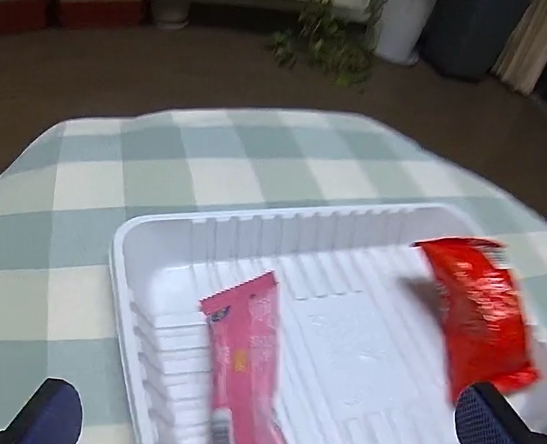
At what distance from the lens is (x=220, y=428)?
215 millimetres

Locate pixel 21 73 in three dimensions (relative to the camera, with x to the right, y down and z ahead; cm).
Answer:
(-95.2, -58.3, 148.0)

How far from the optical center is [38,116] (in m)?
1.307

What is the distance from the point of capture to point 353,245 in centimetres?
37.2

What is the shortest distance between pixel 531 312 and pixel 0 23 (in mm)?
2176

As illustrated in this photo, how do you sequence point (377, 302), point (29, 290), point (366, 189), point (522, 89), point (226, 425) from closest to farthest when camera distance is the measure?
1. point (226, 425)
2. point (29, 290)
3. point (377, 302)
4. point (366, 189)
5. point (522, 89)

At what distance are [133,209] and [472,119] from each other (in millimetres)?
2018

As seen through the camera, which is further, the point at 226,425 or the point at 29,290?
the point at 29,290

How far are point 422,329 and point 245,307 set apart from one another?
0.147 m

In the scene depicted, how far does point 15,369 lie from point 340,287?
235 mm

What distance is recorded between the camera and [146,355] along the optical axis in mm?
238

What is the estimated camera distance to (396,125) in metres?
1.743

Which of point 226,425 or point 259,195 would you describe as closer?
point 226,425

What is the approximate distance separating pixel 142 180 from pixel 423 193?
11.12 inches

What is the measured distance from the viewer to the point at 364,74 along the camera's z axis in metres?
2.005

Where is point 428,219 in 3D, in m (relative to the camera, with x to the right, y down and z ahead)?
(0.140, -0.004, 0.396)

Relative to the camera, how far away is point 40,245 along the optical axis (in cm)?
30.1

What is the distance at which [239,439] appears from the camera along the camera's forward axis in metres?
0.210

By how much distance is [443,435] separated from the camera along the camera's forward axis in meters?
0.265

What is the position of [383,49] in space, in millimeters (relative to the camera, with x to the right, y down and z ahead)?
(561, -888, 2174)

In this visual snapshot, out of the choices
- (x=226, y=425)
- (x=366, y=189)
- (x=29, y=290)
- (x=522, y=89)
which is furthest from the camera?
(x=522, y=89)

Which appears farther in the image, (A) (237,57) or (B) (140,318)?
(A) (237,57)

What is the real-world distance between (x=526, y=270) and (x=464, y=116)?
70.70 inches
